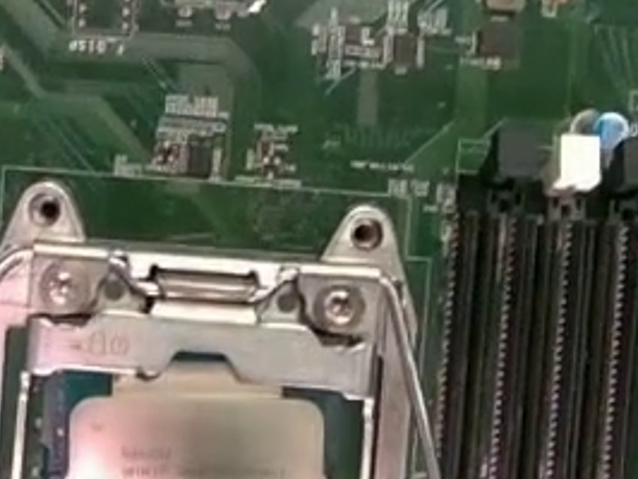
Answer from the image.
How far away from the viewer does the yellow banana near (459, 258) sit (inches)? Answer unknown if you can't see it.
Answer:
unknown
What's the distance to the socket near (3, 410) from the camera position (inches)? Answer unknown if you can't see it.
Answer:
6.2 inches
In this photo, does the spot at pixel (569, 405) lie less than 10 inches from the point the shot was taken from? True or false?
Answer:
True
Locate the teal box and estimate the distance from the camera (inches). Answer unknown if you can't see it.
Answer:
unknown
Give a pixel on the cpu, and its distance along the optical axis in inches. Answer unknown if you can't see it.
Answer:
(193, 458), 6.2 inches
